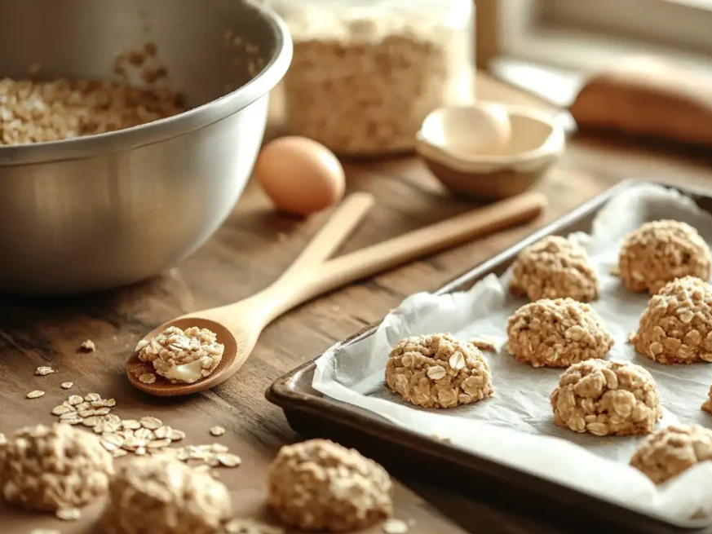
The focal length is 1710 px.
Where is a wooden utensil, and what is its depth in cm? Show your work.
Location: (323, 280)
Edge pixels: (130, 373), (544, 196)
Apparent span = sqrt((544 - 130)^2 + (373 - 196)^2) = 450 px
True span ≈ 23.4 cm
Distance = focal length * true span / apparent span = 1710 * 23.4 / 450 = 88.9 cm
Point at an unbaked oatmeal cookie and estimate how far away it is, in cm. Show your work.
Location: (327, 487)
Edge pixels: (269, 476), (391, 499)
Apparent span = sqrt((391 - 269)^2 + (499 - 476)^2) = 124 px
True span ≈ 5.1 cm
Distance = focal length * true span / apparent span = 1710 * 5.1 / 124 = 70.3 cm
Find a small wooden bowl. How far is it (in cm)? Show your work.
Location: (491, 168)
Edge pixels: (419, 154), (564, 147)
Apparent span = sqrt((564 - 419)^2 + (154 - 147)^2) = 145 px
True span ≈ 8.3 cm
Distance = focal length * true span / apparent span = 1710 * 8.3 / 145 = 97.9 cm
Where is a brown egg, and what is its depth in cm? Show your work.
Location: (300, 175)
Edge pixels: (258, 155), (342, 195)
Apparent span = sqrt((342 - 258)^2 + (195 - 155)^2) = 93 px
True span ≈ 5.2 cm
Distance = focal length * true span / apparent span = 1710 * 5.2 / 93 = 95.6 cm
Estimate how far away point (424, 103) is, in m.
1.032
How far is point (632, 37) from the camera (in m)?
1.224
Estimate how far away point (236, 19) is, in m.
0.925
